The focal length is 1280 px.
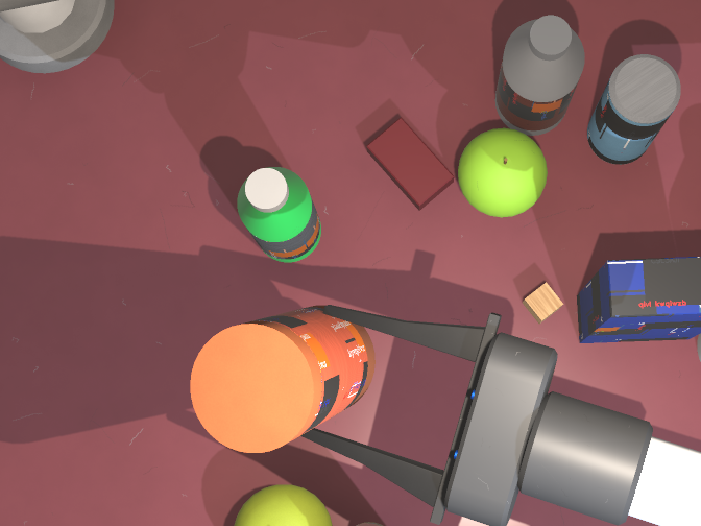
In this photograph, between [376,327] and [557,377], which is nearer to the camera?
[376,327]

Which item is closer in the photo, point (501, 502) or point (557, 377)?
point (501, 502)

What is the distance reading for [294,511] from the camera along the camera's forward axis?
962 mm

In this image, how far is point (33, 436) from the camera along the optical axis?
104.8cm

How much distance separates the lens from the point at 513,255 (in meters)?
1.05

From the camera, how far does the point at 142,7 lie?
3.622 feet

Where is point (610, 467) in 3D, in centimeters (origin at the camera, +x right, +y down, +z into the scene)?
(13.3, 10.5, 65.0)

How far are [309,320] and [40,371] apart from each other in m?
0.45

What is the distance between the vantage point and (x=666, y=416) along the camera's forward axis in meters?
1.02

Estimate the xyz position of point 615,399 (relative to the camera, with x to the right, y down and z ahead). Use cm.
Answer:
(21.5, 11.0, 102.7)

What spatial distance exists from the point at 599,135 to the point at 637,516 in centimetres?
42.2

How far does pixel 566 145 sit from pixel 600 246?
9.0 cm

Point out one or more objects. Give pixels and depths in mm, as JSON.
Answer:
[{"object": "cube", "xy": [542, 303], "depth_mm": 1021}]

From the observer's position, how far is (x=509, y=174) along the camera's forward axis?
996 mm

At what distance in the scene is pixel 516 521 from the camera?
101.6cm

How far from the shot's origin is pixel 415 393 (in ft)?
3.40

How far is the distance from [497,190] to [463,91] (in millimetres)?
119
